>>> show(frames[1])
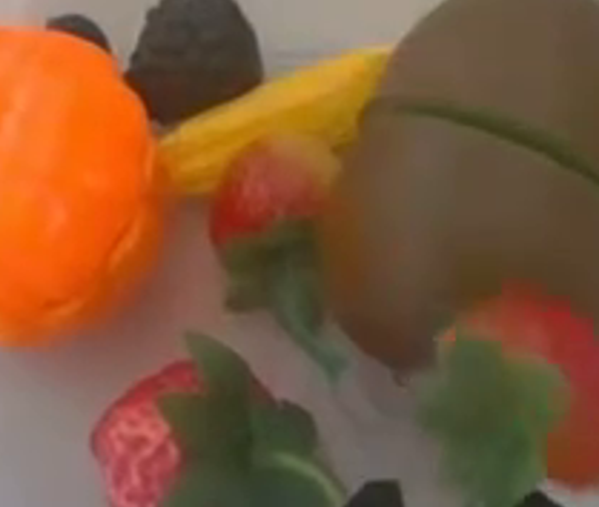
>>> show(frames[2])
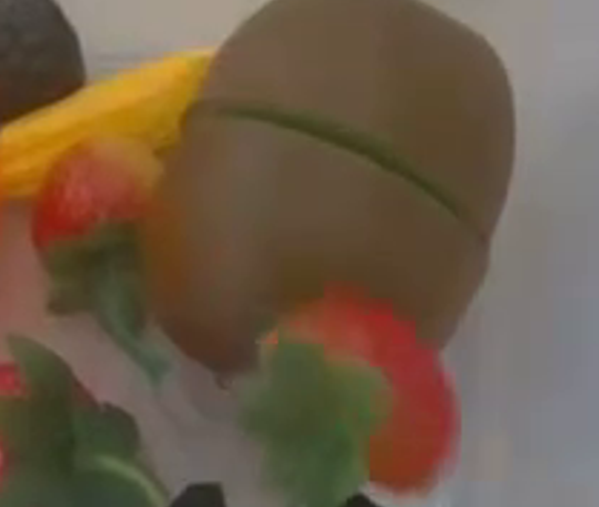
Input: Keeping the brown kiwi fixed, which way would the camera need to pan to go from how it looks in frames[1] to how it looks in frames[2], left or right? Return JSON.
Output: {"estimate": "right"}
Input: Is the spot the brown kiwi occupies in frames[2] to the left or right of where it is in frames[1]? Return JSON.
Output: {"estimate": "left"}
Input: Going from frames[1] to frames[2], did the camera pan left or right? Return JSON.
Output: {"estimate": "right"}
